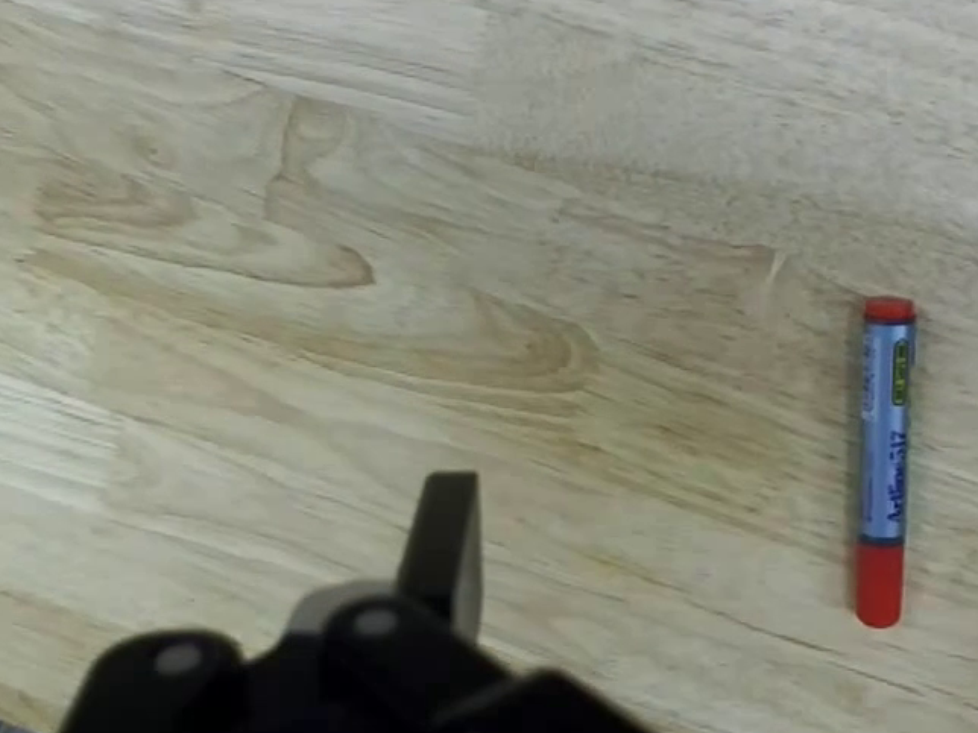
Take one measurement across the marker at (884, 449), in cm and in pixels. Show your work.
Actual size ≈ 13.0 cm
Edge pixels: (876, 625), (891, 298)
Apparent size = √((891 - 876)² + (625 - 298)²) = 327 px
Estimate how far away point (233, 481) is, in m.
0.477
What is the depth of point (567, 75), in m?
0.411
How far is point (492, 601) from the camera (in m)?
0.473
